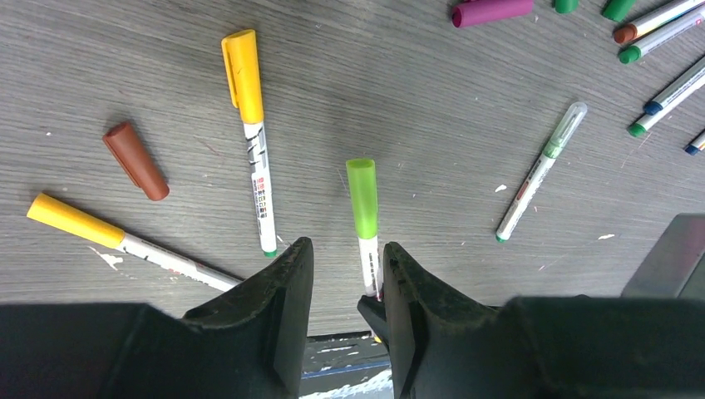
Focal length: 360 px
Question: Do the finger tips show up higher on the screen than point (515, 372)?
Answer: Yes.

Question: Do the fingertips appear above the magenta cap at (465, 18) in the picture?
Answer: No.

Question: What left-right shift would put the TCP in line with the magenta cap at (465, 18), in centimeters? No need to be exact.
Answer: It's 6 cm right.

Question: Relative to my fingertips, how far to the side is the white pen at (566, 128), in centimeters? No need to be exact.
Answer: Roughly 16 cm right.

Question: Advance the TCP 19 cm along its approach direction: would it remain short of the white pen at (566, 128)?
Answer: no

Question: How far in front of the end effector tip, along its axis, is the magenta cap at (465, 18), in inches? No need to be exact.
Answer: 4 in in the pointing direction.

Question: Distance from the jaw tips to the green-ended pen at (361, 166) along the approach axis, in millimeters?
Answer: Looks like 24 mm.

